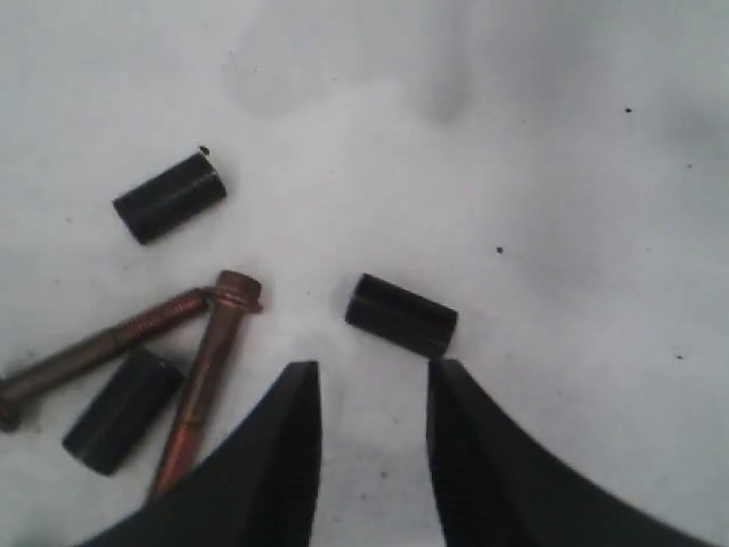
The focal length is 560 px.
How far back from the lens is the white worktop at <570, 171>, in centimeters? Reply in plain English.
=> From where the picture was taken, the white worktop at <570, 171> is about 21.9 centimeters away.
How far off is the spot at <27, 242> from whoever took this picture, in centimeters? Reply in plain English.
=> The distance from the camera to the spot at <27, 242> is 19.0 centimeters.
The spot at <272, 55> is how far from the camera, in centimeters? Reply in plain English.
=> From where the picture was taken, the spot at <272, 55> is about 22.5 centimeters away.
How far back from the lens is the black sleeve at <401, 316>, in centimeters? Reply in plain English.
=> Measured from the camera, the black sleeve at <401, 316> is 17.8 centimeters away.
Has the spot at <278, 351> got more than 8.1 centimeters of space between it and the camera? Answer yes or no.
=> Yes.
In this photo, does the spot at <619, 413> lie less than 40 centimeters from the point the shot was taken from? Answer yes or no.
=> Yes.
